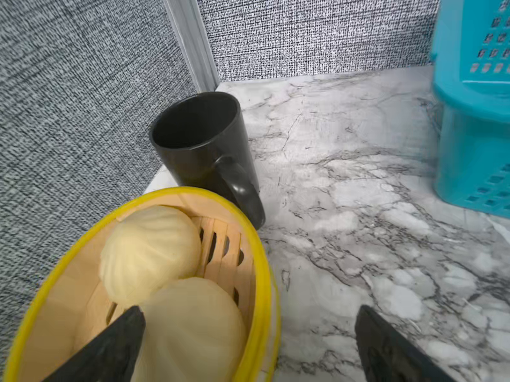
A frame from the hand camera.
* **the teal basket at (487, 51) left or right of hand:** right
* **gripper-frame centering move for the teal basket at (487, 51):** right 28 centimeters, up 12 centimeters
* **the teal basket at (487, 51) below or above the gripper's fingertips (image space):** above
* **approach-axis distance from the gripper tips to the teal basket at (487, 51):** 23 centimeters
